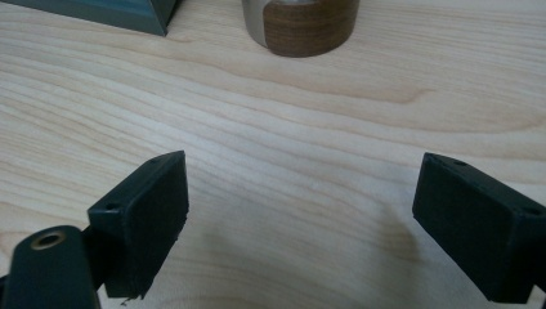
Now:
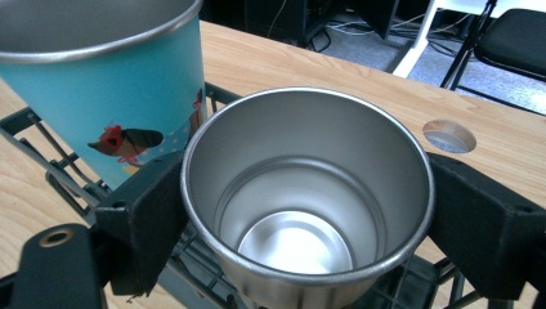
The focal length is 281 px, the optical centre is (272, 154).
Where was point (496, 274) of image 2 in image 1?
on the gripper
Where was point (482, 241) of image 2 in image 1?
on the gripper
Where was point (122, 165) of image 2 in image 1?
out of view
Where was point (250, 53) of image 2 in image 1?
out of view
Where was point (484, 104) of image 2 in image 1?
out of view
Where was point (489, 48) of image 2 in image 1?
out of view
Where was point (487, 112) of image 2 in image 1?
out of view
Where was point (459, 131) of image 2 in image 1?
out of view
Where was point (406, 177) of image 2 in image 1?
out of view
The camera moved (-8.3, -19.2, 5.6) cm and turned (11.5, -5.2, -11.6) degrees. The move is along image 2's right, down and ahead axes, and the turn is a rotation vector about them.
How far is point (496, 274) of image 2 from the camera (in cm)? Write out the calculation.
Same point in image 1: it moves with the camera, so can't triangulate
Estimated depth: about 6.3 cm
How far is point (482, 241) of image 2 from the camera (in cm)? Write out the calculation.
Same point in image 1: it moves with the camera, so can't triangulate
Estimated depth: about 6.6 cm
